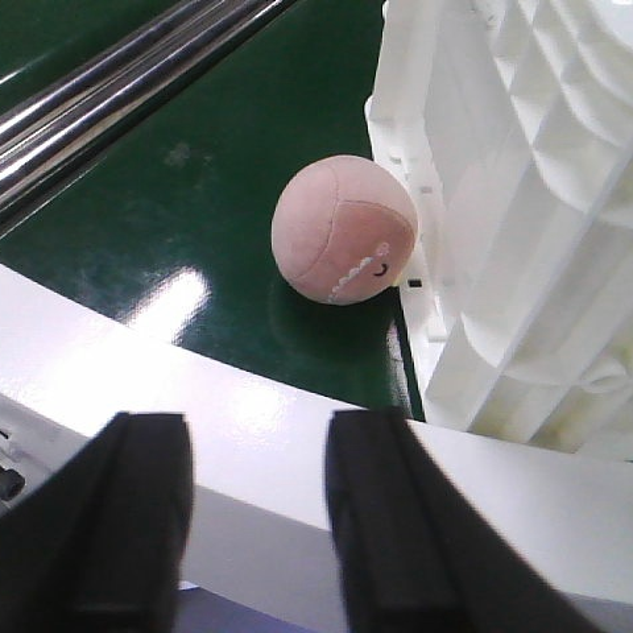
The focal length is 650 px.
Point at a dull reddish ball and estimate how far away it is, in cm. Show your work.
Position in the image: (344, 231)
Opposite edges: (319, 303), (367, 160)
Span in pixels = √((367 − 319)² + (303 − 160)²) = 151 px
Physical span ≈ 8.1 cm
Depth = focal length × physical span / span in pixels = 650 × 8.1 / 151 = 34.9 cm
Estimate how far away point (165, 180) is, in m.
0.451
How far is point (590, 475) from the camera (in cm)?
27.3
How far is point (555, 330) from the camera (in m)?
0.237
